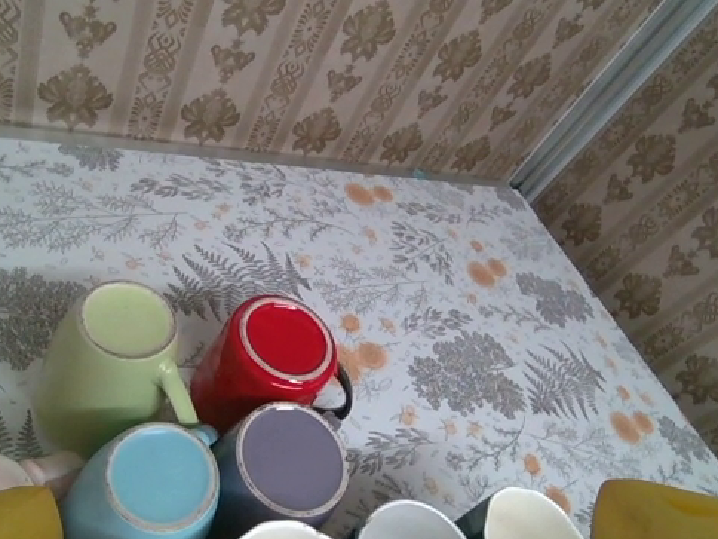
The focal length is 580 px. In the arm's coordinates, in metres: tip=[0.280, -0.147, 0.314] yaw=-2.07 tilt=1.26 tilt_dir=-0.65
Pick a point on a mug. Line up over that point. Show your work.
Mug: pixel (110, 371)
Spot straight below the gripper: below the image
Error right in the image ≈ -0.035 m
Error up in the image ≈ 0.153 m
Image right, in the arm's axes = (cos(yaw), sin(yaw)) = (cos(-2.07), sin(-2.07)) = (-0.479, -0.878)
Image up, in the arm's axes = (-sin(yaw), cos(yaw)) = (0.878, -0.479)
Move = error right × image right + error up × image up = -0.035 × (-0.479, -0.878) + 0.153 × (0.878, -0.479) = (0.151, -0.043) m
Target = tip + move = (0.280, -0.147) + (0.151, -0.043) = (0.431, -0.190) m
Distance to move = √(0.151² + (-0.043)²) = 0.157 m
Lined up already (within 0.02 m)? 0.157 ≥ 0.02, so no
